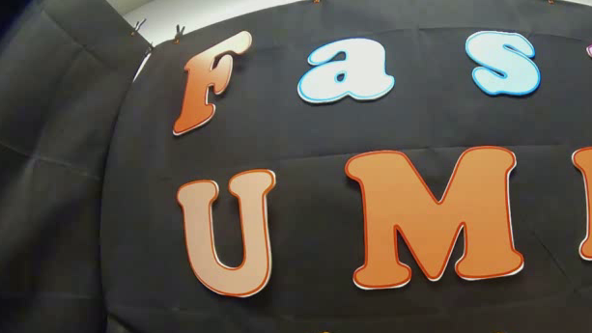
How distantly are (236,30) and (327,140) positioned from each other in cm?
61.6

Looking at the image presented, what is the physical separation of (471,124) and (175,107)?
0.895 m

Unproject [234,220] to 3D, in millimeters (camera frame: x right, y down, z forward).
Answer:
(-164, 148, 778)

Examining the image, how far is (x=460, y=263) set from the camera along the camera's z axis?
0.576 meters

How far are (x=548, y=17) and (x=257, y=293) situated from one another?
1.270 metres

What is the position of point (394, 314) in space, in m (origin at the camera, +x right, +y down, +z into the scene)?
(0.204, 0.380, 0.599)

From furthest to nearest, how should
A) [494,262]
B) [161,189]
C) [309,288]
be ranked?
1. [161,189]
2. [309,288]
3. [494,262]

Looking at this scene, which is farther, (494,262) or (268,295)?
(268,295)

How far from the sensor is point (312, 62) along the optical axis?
0.836 m

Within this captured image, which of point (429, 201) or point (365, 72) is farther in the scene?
point (365, 72)

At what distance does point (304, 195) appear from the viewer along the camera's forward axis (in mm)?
728

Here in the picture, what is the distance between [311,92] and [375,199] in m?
0.362

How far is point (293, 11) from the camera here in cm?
93.0

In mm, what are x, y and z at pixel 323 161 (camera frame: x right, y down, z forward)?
(64, -13, 736)

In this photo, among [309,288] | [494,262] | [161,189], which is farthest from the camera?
[161,189]

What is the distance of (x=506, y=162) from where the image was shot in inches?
23.34

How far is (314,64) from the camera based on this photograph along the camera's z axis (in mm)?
833

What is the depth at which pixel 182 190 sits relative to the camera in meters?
0.851

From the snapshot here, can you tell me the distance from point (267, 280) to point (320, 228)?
0.198 m

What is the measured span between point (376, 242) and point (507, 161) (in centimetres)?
38.0

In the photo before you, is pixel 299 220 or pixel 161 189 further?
pixel 161 189

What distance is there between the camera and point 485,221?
57.8 cm

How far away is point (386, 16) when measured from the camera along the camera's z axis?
32.01 inches
